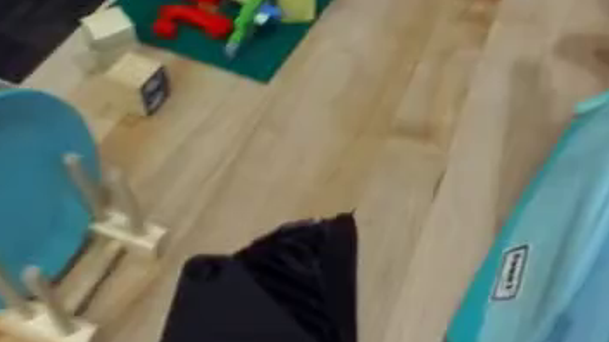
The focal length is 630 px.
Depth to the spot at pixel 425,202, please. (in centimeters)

41 centimeters

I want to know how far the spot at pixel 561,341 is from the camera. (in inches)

12 inches

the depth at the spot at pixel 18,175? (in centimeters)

33 centimeters

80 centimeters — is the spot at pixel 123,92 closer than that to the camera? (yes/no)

Yes

